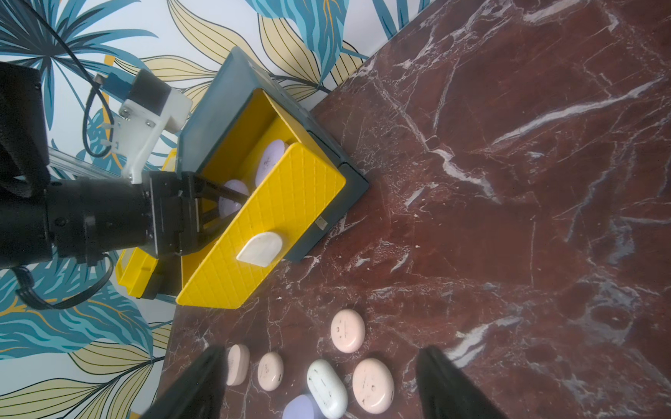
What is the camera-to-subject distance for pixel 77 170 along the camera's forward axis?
71.1cm

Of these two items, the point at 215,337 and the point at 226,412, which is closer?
the point at 226,412

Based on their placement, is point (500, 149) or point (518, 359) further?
point (500, 149)

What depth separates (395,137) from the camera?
1.404 feet

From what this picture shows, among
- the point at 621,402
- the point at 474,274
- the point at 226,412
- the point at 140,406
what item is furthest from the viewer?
the point at 140,406

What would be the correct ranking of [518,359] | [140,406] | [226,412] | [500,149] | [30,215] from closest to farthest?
[30,215] < [518,359] < [500,149] < [226,412] < [140,406]

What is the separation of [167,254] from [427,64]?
1.493 ft

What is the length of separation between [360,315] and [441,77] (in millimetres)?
354

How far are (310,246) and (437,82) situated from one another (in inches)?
12.54

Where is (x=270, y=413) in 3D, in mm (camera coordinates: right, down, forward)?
(-100, 290, 386)

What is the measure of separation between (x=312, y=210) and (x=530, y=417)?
24.4cm

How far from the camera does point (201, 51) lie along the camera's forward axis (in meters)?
0.54

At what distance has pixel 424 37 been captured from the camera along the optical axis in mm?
469

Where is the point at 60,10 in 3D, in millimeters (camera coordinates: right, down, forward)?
(-521, -350, 454)

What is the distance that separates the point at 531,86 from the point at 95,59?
0.79 meters

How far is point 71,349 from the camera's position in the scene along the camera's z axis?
57.7 centimetres

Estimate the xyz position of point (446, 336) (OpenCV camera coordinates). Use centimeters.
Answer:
(11.6, 12.6, 28.2)

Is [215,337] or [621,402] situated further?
[215,337]

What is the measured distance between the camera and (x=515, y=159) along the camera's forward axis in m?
0.30

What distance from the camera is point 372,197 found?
413 millimetres

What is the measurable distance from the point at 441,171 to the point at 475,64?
15.8 centimetres

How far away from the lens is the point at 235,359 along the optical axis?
444 millimetres

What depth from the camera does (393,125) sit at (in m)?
0.44
